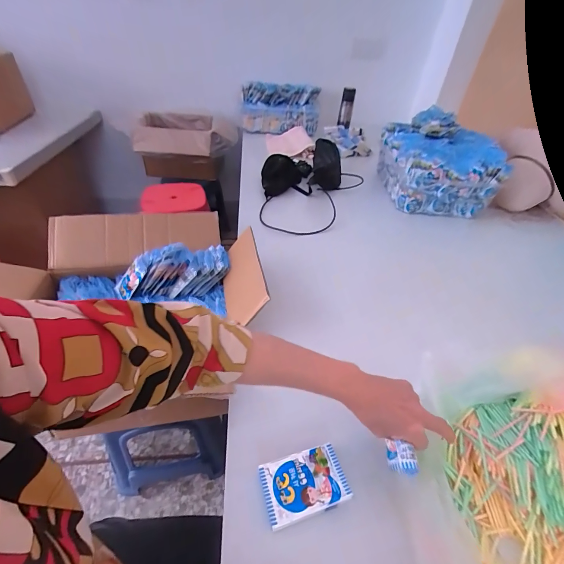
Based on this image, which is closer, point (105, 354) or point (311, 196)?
point (105, 354)

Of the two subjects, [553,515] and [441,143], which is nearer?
[553,515]

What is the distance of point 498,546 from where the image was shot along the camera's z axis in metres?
0.369

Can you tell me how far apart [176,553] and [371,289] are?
0.747m

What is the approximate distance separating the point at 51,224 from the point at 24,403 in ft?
2.100

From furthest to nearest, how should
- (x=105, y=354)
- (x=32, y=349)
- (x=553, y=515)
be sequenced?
(x=553, y=515)
(x=105, y=354)
(x=32, y=349)

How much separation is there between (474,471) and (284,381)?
0.304 meters

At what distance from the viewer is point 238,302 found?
73.0 centimetres

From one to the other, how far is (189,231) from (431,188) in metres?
0.756

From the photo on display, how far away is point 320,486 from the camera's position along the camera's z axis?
1.292ft

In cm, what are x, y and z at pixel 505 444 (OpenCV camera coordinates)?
(31.2, 22.7, 42.6)

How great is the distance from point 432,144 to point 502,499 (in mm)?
976

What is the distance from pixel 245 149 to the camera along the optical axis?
1412 mm

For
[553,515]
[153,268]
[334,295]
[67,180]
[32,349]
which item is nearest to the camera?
[32,349]

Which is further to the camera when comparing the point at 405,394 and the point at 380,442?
the point at 380,442

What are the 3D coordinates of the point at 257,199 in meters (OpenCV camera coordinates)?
(-0.084, -0.280, 1.032)

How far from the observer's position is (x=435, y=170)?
3.030ft

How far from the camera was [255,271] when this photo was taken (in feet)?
2.368

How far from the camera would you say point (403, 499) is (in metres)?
0.383

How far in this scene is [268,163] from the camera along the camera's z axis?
1.079 m

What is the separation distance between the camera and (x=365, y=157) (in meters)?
1.458

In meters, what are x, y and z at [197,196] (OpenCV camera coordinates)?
(-0.386, -0.390, 1.394)

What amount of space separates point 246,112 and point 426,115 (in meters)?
0.820
